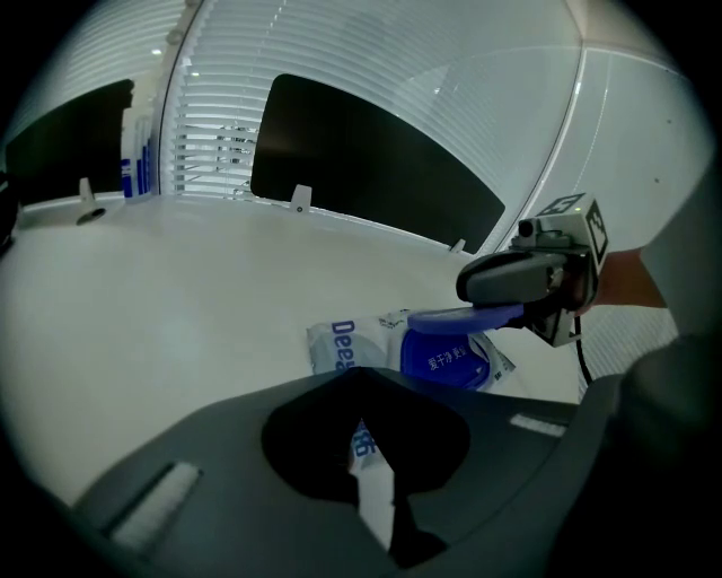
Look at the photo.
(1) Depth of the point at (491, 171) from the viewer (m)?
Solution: 0.407 meters
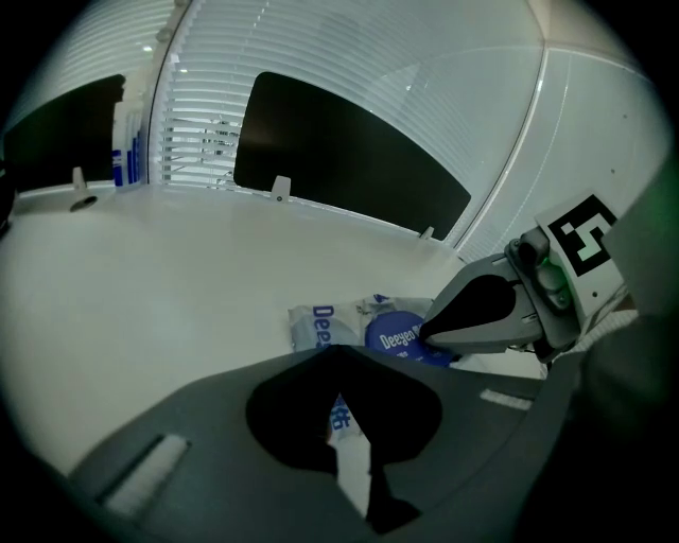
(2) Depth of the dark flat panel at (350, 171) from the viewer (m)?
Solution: 0.340 meters
